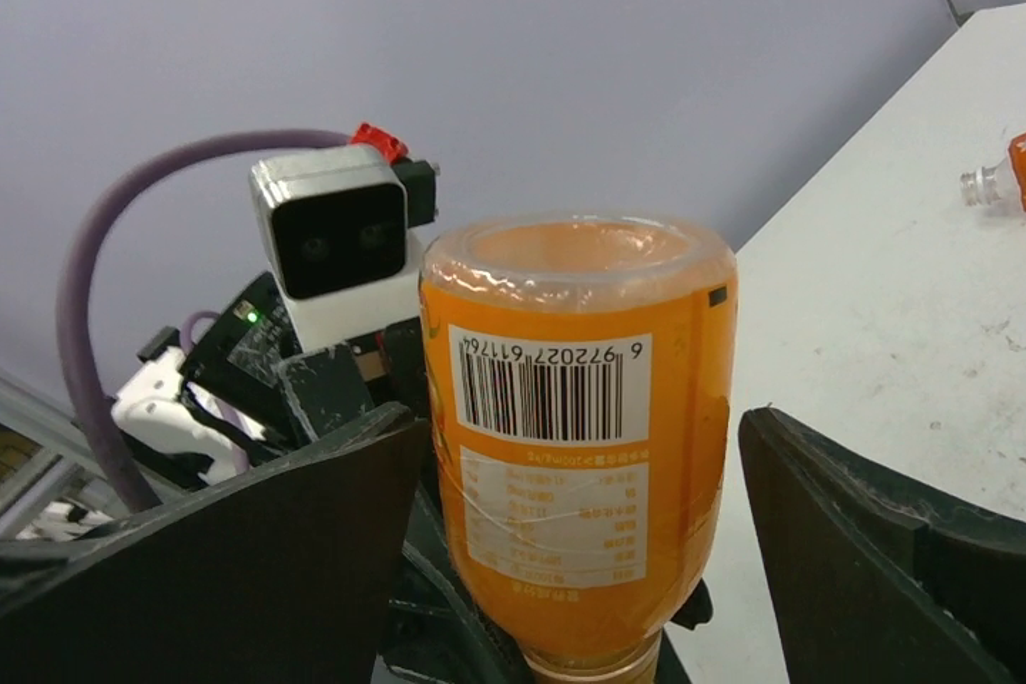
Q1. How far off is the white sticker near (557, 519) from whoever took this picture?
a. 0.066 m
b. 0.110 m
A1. b

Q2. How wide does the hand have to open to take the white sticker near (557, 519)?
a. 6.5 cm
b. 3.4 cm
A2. b

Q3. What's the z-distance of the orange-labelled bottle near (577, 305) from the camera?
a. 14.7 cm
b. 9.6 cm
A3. b

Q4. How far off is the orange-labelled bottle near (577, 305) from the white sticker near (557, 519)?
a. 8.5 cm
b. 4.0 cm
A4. b

